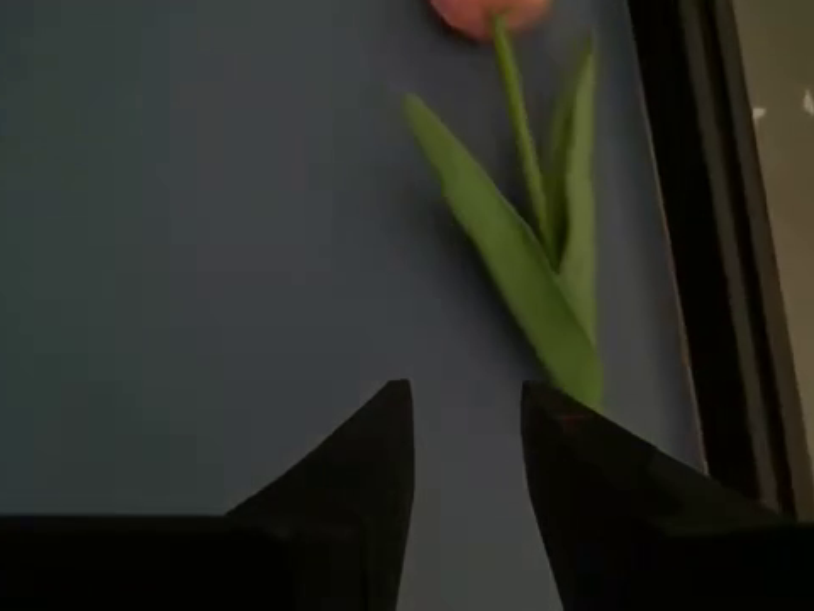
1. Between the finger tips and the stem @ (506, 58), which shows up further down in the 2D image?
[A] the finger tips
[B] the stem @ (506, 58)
A
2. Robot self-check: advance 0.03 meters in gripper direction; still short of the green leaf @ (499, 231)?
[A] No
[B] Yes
B
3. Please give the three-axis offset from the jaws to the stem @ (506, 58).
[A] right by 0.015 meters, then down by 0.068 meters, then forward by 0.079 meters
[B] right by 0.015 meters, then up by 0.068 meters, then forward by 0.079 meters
B
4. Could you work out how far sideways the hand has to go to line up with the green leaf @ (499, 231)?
right by 0.011 meters
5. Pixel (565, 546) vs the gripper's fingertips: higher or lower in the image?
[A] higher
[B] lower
B
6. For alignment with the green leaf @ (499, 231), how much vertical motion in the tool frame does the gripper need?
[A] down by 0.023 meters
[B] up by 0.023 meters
B
